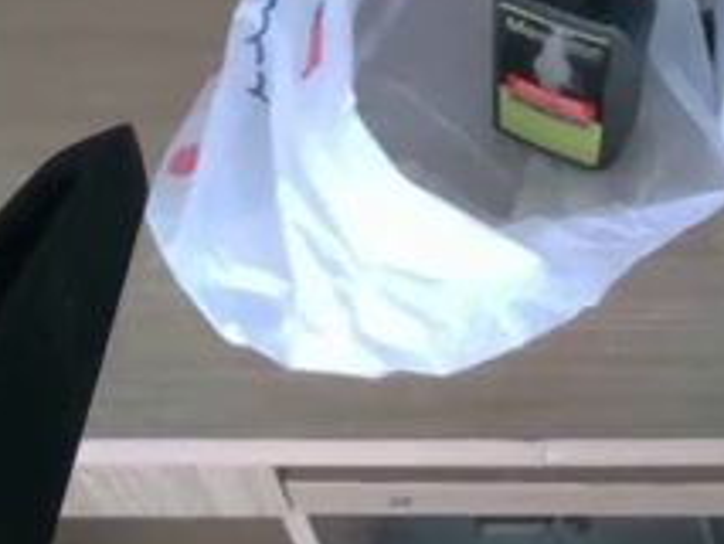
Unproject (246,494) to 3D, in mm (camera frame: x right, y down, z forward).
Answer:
(-58, 110, 584)

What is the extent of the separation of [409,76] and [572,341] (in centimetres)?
16.0

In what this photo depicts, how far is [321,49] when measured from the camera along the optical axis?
401 mm

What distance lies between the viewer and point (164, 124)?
0.56 meters

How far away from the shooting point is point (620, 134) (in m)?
0.51

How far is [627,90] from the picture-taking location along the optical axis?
48.2 centimetres

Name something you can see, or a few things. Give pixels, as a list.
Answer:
- bag [368, 79]

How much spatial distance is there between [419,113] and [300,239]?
14.4 cm

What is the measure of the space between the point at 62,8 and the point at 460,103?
0.703 ft

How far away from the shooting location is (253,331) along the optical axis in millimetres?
453

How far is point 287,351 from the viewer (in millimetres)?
450

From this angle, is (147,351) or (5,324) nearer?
(5,324)

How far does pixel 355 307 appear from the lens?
0.43 meters

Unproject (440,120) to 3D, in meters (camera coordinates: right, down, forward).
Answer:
(0.036, -0.072, 0.543)

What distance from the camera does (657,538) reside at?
1164 mm

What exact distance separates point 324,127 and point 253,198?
72 mm
